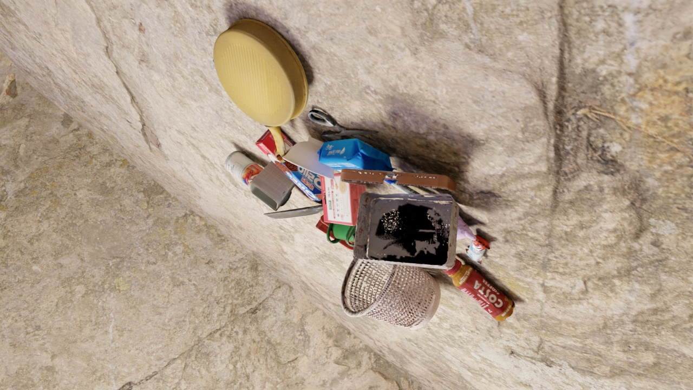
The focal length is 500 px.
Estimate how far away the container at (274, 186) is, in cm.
129.2
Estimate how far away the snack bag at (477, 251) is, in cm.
99.0
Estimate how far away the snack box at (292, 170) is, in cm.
120.0
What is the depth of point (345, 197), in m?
1.084
